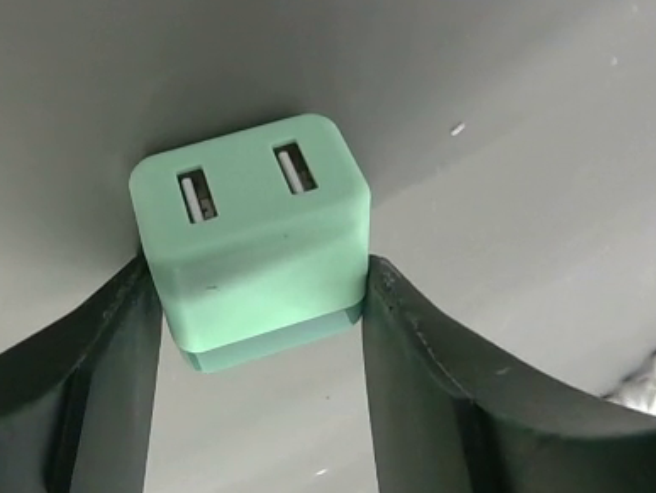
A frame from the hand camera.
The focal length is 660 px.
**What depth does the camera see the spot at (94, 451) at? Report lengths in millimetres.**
90mm.

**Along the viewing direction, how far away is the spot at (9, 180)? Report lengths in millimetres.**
111mm.

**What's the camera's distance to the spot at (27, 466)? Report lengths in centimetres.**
6.6cm.

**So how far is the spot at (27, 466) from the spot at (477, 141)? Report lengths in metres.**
0.124m.

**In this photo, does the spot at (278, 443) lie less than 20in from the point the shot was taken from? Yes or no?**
Yes.

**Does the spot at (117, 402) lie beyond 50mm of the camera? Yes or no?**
Yes.

